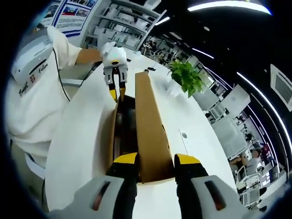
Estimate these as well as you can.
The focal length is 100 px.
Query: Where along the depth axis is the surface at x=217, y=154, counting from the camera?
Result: Looks like 0.604 m.
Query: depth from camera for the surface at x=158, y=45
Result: Somewhere near 4.490 m.
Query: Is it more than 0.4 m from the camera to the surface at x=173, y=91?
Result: yes
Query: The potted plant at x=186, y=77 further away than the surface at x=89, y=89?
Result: yes
